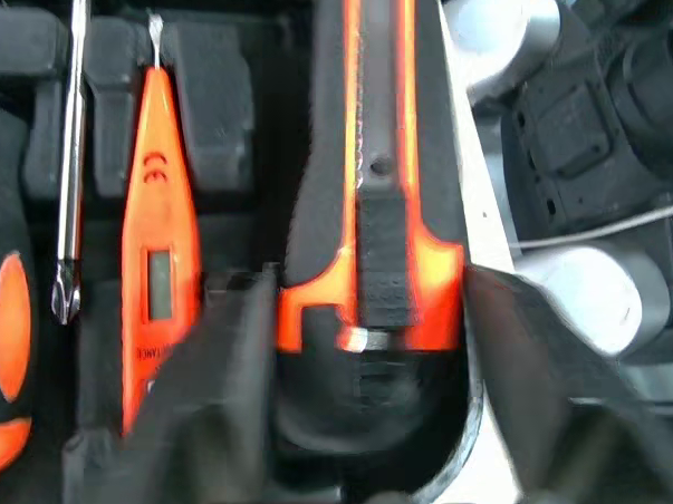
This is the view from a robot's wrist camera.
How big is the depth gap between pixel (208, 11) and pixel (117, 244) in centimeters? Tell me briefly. 3.2 cm farther.
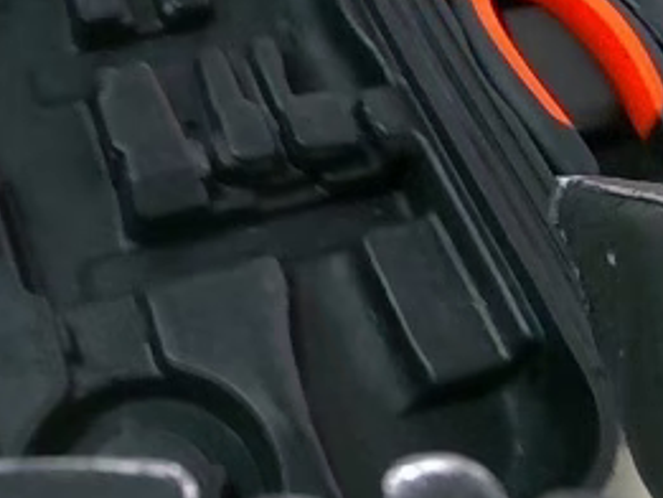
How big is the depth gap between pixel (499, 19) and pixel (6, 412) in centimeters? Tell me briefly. 8.4 cm farther.
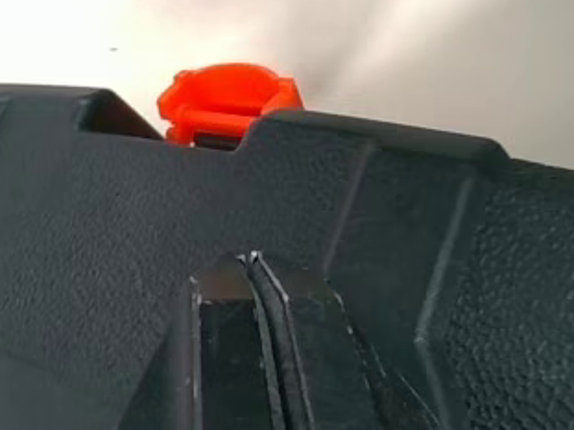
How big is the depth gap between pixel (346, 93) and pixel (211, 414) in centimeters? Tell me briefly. 13.0 cm farther.
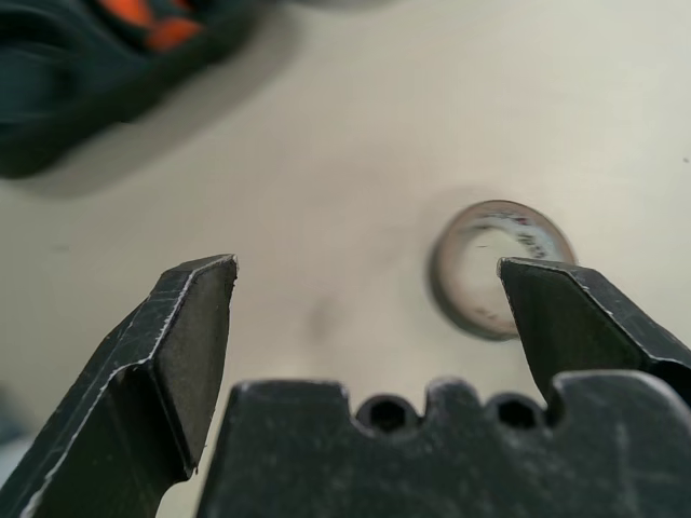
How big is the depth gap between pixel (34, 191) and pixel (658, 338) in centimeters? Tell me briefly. 10.1 cm farther.
